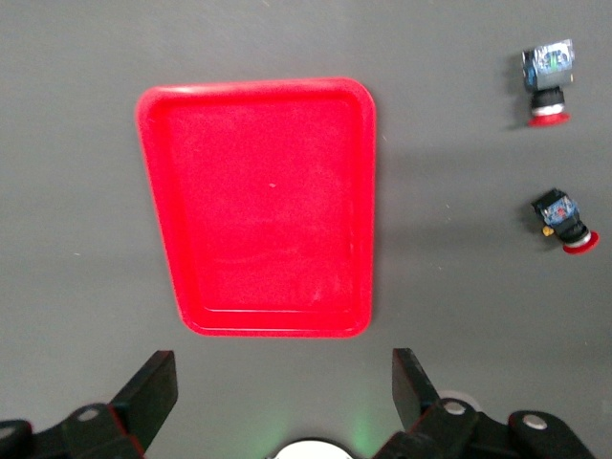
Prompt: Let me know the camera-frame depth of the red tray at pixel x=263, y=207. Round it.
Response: 47 centimeters

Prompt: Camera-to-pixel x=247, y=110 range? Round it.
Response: 43 centimeters

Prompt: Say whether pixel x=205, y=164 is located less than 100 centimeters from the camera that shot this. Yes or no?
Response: yes

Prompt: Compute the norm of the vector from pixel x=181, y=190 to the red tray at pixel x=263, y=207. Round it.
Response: 11 centimeters

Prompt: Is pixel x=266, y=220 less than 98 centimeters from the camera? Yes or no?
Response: yes

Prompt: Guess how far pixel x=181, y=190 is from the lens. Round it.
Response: 47 centimeters

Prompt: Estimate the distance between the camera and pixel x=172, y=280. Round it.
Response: 51 centimeters

